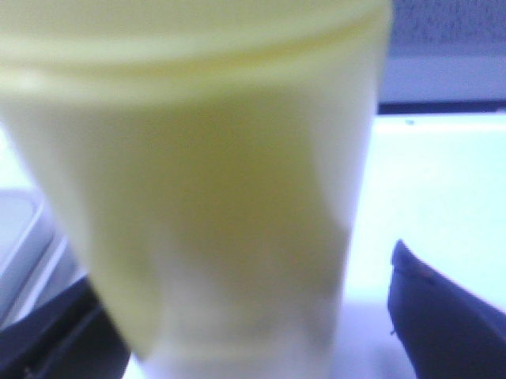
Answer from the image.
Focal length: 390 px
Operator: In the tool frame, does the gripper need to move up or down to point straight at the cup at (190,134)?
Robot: The gripper should go up.
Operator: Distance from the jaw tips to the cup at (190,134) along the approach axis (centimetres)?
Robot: 4.1 cm from the fingertips.
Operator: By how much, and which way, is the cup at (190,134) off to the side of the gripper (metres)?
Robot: About 0.025 m left.
